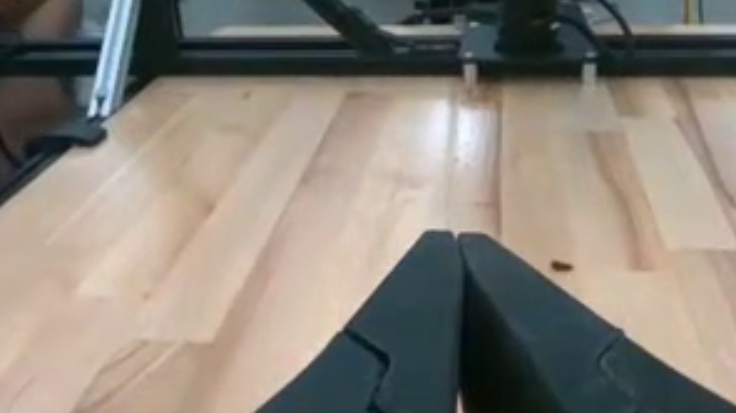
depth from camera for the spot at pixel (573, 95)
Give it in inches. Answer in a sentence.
In this image, the depth of the spot at pixel (573, 95) is roughly 26.9 inches.

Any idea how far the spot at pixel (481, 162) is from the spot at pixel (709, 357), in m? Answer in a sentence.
In the real scene, the spot at pixel (481, 162) and the spot at pixel (709, 357) are separated by 0.235 metres, point to point.

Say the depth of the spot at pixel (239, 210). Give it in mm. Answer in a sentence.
In this image, the depth of the spot at pixel (239, 210) is roughly 528 millimetres.

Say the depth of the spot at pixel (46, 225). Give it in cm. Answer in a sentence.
The spot at pixel (46, 225) sits 52.6 centimetres from the camera.

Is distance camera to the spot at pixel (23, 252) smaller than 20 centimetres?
No.

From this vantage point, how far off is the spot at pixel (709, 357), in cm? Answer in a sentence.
The spot at pixel (709, 357) lies at roughly 37.1 centimetres from the camera.

